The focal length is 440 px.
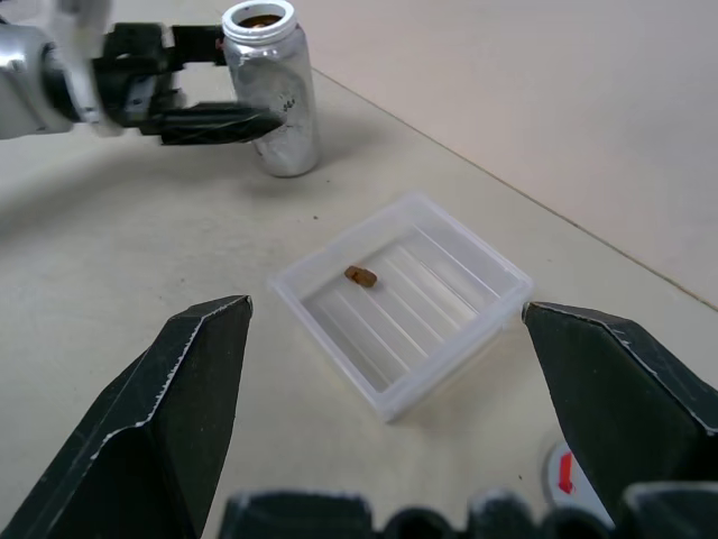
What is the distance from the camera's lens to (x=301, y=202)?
1.039 feet

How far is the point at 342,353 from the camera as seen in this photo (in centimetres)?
24.5

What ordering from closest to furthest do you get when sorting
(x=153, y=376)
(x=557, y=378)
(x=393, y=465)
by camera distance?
(x=153, y=376) < (x=557, y=378) < (x=393, y=465)

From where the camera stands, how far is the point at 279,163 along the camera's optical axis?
32.2 centimetres

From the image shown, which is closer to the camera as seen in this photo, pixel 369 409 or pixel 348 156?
pixel 369 409

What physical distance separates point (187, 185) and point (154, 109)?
0.236 feet

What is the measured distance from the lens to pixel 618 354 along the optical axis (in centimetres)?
7.1

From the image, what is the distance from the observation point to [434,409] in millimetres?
223

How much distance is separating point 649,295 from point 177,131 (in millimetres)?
299

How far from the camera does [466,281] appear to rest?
266 millimetres

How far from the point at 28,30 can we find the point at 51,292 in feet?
0.532

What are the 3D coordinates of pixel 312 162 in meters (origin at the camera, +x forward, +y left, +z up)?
(0.335, 0.031, 0.081)

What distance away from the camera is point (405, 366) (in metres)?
0.237

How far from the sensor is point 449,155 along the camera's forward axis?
0.335 meters

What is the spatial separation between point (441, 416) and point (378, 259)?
10.3 cm

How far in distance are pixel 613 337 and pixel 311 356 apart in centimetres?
18.8

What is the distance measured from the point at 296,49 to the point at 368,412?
8.73 inches

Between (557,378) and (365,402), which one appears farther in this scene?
(365,402)

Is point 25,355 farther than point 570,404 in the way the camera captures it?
Yes

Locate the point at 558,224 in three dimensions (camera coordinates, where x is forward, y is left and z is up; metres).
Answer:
(0.287, -0.133, 0.029)

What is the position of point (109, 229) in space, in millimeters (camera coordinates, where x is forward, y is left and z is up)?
(311, 173, 28)

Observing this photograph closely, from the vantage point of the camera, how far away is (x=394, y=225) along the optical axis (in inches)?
11.65

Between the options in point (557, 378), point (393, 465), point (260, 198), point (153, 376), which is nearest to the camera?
point (153, 376)
